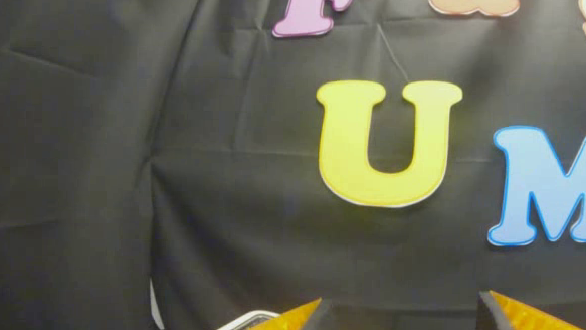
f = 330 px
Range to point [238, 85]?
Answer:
89.6 centimetres
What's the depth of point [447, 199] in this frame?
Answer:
63.4 centimetres
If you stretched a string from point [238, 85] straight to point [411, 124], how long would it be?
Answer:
50.0 centimetres
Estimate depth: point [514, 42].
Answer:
60.0 centimetres
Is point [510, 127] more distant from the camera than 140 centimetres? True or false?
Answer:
false
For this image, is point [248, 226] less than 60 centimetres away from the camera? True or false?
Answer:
false
